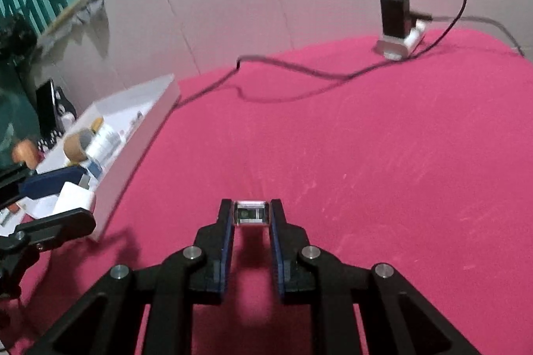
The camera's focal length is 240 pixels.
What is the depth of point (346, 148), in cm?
21.5
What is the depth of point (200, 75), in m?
0.475
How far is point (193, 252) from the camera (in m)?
0.078
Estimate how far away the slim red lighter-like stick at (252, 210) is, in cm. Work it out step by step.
Real size ≈ 1.2 cm
Endpoints: (252, 200), (252, 225)
Size in the image = 225 - 200 = 25 px
Depth = focal length × real size / size in the image = 240 × 1.2 / 25 = 11.5 cm
